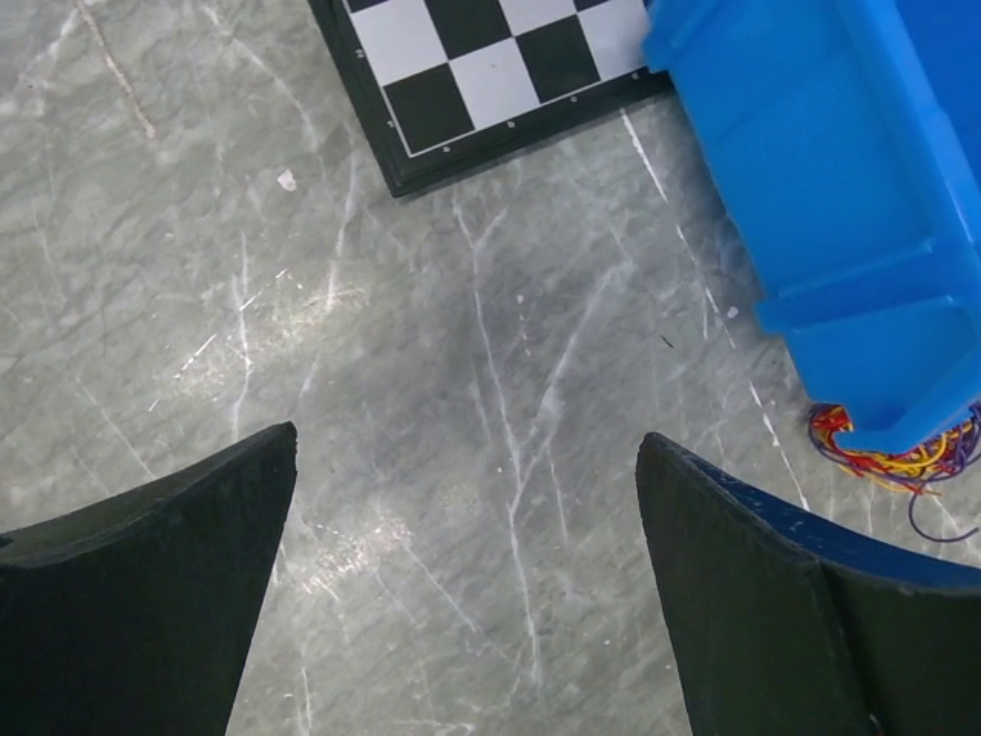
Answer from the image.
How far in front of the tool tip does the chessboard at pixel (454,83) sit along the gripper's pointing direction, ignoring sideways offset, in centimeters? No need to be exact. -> about 22 centimeters
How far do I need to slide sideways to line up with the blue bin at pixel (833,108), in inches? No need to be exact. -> right: 5 inches
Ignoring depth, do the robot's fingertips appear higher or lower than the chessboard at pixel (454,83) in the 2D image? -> lower
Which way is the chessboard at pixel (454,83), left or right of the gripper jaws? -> left
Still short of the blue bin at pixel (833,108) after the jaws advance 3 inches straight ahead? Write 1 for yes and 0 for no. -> 1
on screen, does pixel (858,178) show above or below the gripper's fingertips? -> above
